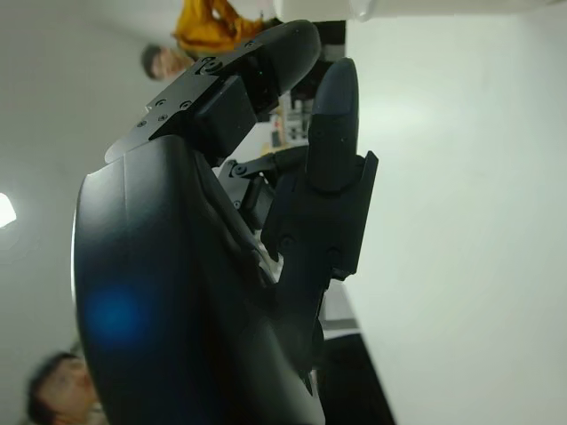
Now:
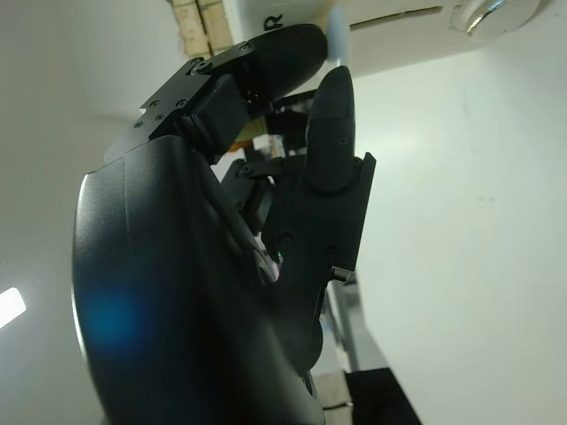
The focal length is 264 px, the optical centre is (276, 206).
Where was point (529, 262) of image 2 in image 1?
[513, 234]
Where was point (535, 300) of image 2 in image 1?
[510, 268]
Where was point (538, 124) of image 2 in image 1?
[560, 98]
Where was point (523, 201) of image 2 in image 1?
[524, 175]
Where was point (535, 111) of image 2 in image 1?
[560, 85]
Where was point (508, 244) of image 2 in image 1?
[499, 214]
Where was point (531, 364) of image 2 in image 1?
[491, 324]
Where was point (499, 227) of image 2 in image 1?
[494, 197]
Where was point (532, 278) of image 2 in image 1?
[513, 249]
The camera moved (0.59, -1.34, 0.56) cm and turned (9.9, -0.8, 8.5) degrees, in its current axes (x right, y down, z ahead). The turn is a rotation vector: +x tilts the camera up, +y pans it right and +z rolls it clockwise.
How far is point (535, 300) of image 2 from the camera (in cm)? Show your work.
Match in image 1: (510, 268)
Lens distortion: too large to triangulate
Depth by eye ≈ 19.6 cm
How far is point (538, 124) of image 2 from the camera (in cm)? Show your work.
Match in image 1: (560, 98)
Lens distortion: too large to triangulate
Depth by eye ≈ 16.7 cm
